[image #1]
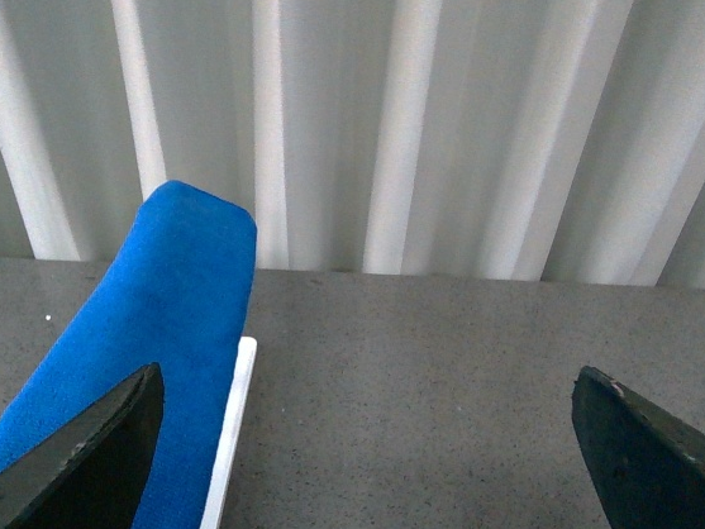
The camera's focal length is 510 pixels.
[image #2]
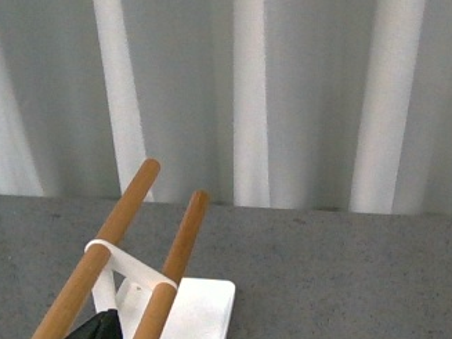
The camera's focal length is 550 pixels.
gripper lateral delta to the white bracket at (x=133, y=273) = Left by 11 cm
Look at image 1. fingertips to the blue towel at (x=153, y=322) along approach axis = 19 cm
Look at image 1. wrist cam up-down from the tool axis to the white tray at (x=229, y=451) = Down by 26 cm
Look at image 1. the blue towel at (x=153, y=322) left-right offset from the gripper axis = Left by 11 cm
